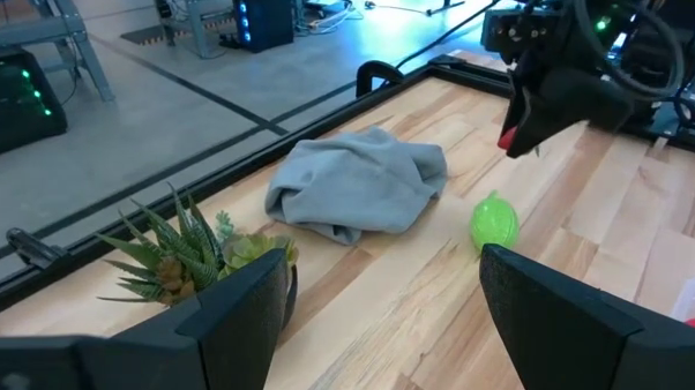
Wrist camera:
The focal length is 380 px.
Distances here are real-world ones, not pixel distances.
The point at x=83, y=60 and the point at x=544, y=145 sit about 3.0 m from each other.
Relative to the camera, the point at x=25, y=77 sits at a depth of 2.2 m.
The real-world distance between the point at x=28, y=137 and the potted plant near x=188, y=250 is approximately 2.7 m.
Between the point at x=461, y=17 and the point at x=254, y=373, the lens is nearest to the point at x=254, y=373.
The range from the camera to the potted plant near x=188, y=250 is 0.3 m.
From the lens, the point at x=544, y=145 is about 0.6 m away.
